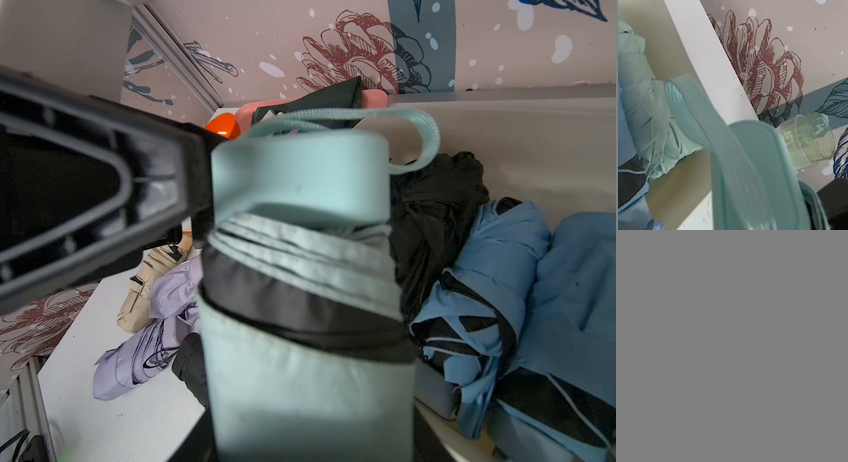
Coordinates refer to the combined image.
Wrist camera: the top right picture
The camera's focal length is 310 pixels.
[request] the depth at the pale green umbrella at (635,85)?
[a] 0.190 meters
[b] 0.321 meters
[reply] b
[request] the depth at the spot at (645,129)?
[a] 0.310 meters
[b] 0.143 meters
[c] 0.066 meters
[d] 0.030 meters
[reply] a
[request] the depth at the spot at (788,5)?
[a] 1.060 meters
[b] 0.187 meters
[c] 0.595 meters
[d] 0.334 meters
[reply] c
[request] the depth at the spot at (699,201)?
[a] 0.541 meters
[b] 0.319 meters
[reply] b
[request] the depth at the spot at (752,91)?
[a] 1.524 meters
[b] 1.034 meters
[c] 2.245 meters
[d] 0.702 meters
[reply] d
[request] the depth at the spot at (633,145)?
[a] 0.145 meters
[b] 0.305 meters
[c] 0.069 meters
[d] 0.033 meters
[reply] b
